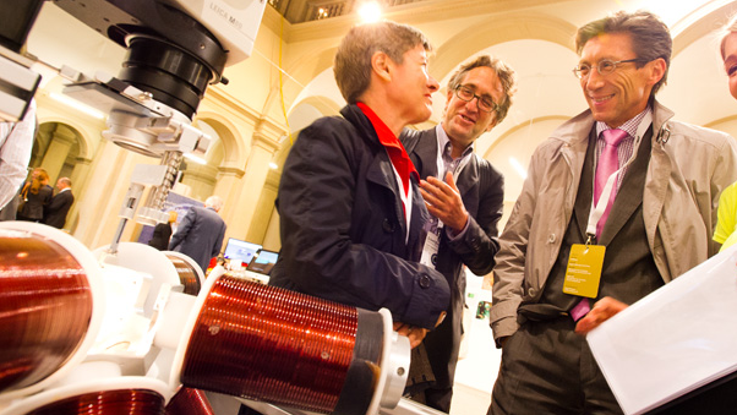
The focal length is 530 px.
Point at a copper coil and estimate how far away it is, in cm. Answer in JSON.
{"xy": [274, 345], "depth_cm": 57.1}
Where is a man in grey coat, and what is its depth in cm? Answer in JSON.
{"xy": [616, 233], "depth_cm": 108.3}
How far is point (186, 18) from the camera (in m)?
0.669
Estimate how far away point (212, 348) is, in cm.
55.2
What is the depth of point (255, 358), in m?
0.564
